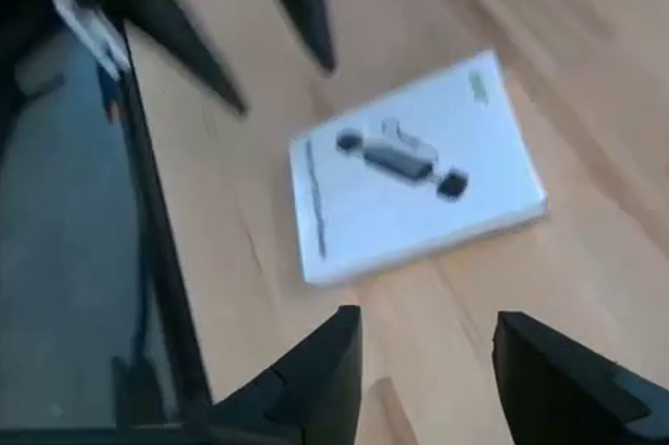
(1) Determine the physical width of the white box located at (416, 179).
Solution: ~116 mm.
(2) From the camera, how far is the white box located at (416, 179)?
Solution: ~227 mm.
